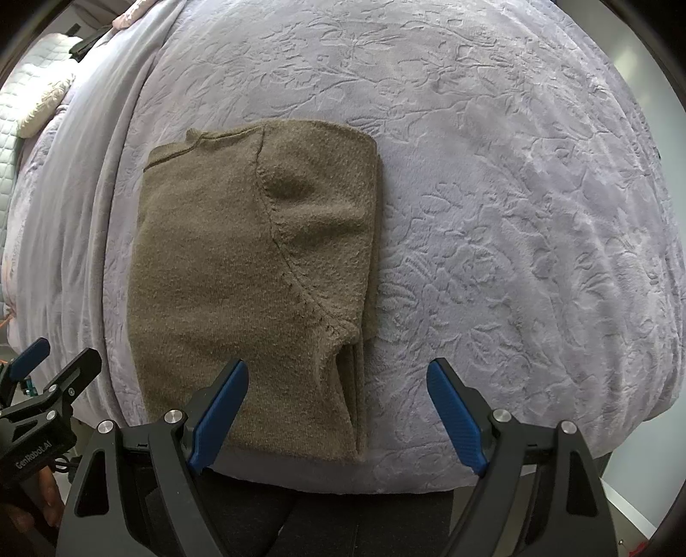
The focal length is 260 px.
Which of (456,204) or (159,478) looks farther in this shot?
(456,204)

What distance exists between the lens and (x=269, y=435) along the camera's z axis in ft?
0.542

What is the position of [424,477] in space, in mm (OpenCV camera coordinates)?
(69, 145, 162)

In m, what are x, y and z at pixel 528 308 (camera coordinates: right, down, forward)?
(0.145, 0.012, 0.161)

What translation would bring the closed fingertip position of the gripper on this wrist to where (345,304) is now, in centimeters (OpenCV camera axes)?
(0.4, -2.9, 3.5)

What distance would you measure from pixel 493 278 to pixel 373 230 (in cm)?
9.5

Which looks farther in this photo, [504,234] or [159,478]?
[504,234]

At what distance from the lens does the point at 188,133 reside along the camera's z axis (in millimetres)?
198

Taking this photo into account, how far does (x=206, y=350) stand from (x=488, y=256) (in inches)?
8.44

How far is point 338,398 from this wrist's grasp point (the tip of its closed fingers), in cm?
3.9

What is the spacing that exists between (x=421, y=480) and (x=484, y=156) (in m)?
0.268

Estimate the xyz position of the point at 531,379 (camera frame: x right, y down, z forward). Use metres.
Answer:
(0.151, 0.067, 0.155)

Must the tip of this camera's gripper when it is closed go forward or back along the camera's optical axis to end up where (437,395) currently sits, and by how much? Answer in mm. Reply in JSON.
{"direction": "back", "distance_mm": 31}

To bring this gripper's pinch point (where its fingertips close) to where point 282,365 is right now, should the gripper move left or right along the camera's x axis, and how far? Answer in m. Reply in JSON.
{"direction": "left", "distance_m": 0.037}

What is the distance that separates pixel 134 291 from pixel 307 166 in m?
0.172

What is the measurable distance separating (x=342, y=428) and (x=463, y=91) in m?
0.308

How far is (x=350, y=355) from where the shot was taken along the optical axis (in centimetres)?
16.4

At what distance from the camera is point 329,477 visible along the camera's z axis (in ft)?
0.556

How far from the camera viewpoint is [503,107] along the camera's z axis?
16.8cm

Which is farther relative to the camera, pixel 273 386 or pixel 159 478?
pixel 273 386

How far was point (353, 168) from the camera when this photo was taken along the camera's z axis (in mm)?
176

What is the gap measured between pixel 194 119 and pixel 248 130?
84mm

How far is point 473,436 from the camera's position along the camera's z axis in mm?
64

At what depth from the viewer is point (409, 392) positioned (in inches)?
6.75

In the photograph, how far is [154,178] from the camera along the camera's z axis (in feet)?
0.661
